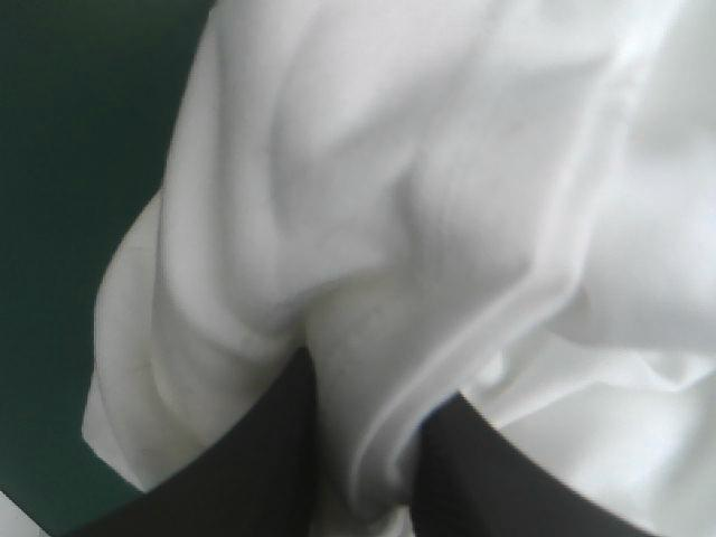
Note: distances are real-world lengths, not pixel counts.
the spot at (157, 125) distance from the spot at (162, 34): 0.026 m
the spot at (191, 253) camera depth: 0.110 m
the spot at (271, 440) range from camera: 0.082 m
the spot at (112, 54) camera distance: 0.160 m
